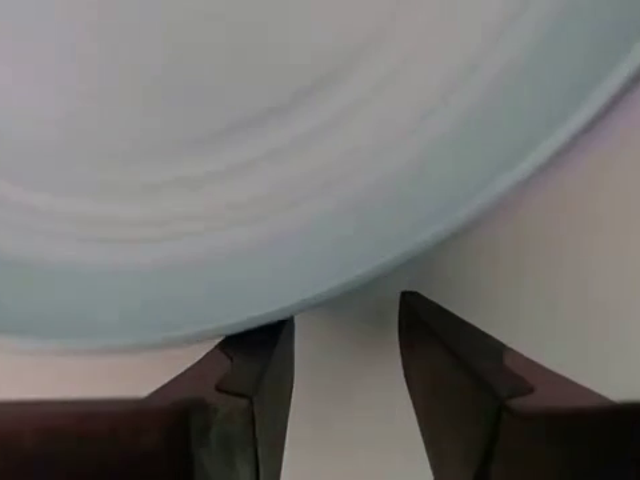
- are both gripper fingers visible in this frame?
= Yes, both are visible.
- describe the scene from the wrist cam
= A round, pale dish with a light blue-green rim fills the upper part of the view, resting on or above a plain light surface. Two dark gripper fingers reach in from the bottom, with the left fingertip right at the dish's edge. The image is a bit blurry and the dish is cut off by the frame.
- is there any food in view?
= No, there's no food anywhere in view.
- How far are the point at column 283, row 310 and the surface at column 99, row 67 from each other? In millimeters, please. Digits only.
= 85
